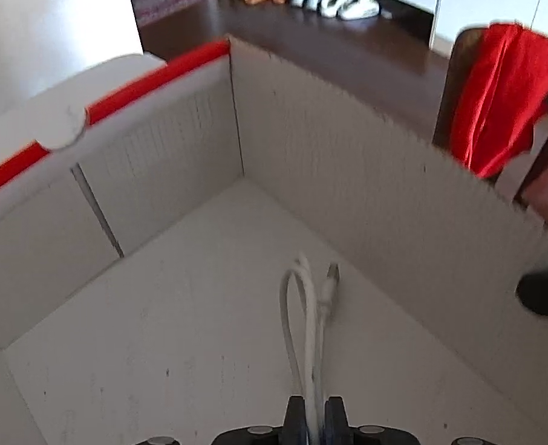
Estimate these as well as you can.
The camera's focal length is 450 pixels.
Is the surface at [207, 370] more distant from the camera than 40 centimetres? No
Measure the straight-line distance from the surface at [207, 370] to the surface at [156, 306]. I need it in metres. I get 0.051 metres.
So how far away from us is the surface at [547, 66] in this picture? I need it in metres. 0.401 metres, roughly.
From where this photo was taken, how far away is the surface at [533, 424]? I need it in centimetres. Roughly 18.0 centimetres from the viewpoint.
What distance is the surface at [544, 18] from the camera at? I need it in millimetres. Estimated at 1334 millimetres.
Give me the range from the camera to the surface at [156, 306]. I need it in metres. 0.250 metres from the camera.
